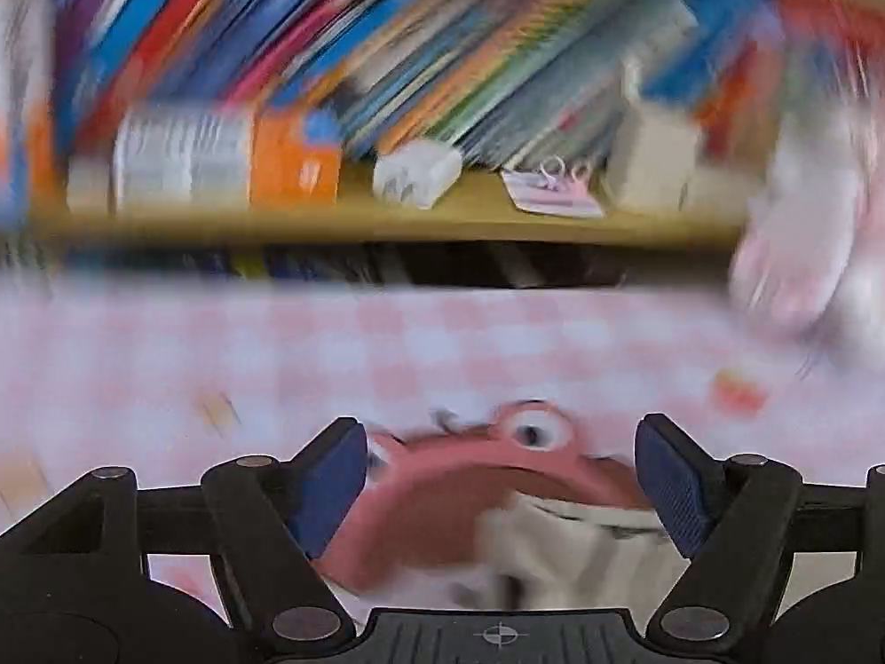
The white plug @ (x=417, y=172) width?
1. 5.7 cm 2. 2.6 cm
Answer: 1
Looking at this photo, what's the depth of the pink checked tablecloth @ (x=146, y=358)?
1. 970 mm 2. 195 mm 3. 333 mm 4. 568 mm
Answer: 3
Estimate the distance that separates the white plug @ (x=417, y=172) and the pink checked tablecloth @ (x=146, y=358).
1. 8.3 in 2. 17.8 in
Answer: 1
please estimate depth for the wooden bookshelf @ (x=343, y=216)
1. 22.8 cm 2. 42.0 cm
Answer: 2
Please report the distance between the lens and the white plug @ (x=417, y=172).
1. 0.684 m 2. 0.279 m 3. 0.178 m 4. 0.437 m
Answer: 4
